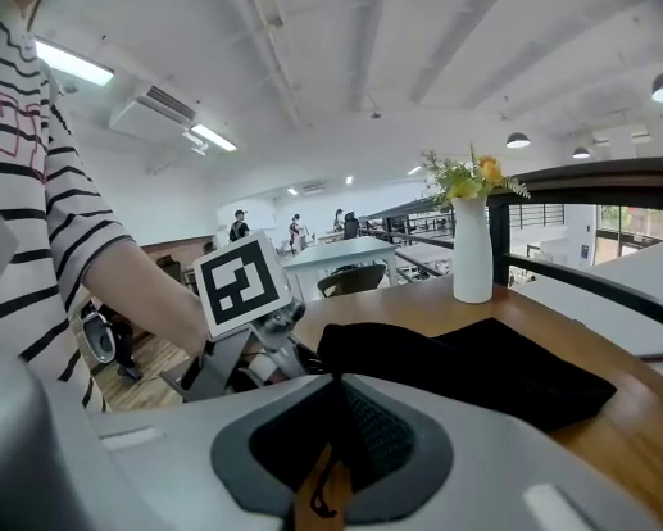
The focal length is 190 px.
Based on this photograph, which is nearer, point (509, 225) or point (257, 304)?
point (257, 304)

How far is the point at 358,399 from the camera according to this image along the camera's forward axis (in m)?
0.08

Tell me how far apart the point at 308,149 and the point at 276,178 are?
3.403 ft

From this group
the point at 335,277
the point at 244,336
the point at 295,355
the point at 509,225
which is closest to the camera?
the point at 244,336

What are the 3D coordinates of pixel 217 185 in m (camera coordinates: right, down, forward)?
(-3.049, -2.179, 4.665)

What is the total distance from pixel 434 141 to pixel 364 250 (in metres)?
4.06

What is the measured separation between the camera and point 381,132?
383.1 centimetres

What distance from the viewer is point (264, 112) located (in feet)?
11.51

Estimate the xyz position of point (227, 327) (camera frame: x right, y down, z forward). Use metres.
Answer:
(-0.077, 0.045, 0.130)

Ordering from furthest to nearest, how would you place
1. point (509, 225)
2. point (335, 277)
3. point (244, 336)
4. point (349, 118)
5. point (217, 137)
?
point (349, 118)
point (217, 137)
point (335, 277)
point (509, 225)
point (244, 336)

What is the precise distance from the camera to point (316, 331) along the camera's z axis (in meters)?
0.45

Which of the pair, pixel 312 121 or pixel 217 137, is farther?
pixel 312 121

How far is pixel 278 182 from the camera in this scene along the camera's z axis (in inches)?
178.23

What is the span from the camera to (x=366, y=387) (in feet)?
0.28

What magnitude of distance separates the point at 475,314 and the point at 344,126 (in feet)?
15.73

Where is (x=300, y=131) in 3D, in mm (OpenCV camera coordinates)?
(-723, -3108, 4046)

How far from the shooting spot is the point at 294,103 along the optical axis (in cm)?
332.3

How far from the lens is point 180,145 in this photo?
10.245 ft

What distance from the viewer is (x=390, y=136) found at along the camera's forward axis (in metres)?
3.83

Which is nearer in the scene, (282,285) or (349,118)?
(282,285)

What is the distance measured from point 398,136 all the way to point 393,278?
3962 millimetres

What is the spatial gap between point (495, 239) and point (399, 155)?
4.29 metres

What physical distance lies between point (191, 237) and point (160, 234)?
2.795 feet
